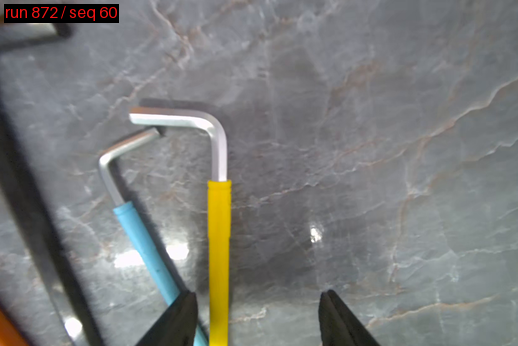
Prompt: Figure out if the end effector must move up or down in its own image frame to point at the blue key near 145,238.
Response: up

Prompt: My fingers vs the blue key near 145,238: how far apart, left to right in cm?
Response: left by 4.9

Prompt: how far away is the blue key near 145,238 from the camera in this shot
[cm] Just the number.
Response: 9.3

